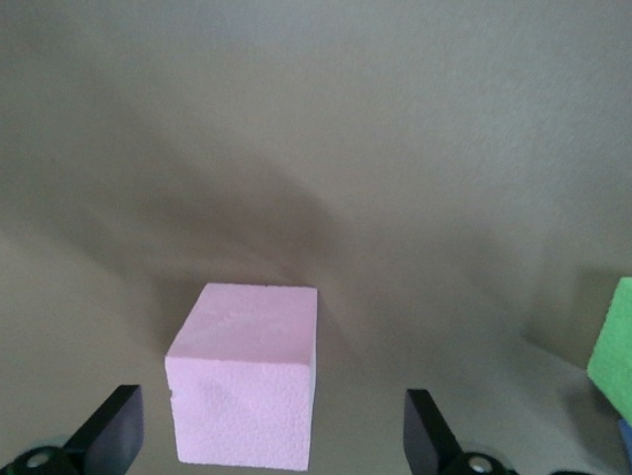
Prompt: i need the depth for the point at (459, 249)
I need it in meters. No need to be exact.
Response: ~0.22 m

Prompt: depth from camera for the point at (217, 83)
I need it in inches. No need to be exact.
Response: ~8 in

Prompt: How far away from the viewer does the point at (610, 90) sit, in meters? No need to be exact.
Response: ~0.19 m

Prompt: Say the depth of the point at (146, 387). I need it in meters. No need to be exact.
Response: ~0.26 m

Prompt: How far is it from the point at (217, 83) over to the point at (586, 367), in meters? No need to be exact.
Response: ~0.24 m

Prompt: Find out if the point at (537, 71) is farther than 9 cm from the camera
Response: Yep

